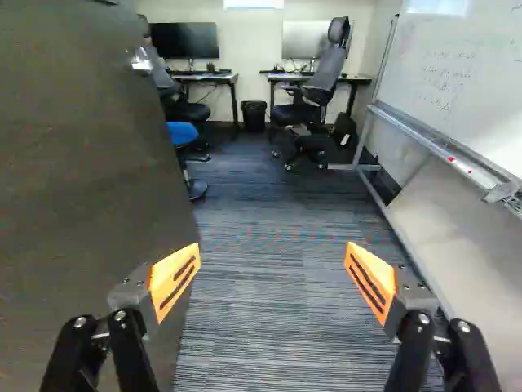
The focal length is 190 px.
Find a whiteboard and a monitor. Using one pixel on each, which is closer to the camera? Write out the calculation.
Whiteboard: at (452, 75), depth: about 87.2 cm
Monitor: at (174, 40), depth: about 231.6 cm
Depths: 87.2 < 231.6
Closer to the camera: whiteboard
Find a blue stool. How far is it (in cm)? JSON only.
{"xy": [183, 134], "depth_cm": 132.1}
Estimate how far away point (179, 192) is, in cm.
96.9
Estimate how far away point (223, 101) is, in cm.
292.5
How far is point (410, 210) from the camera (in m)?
1.300
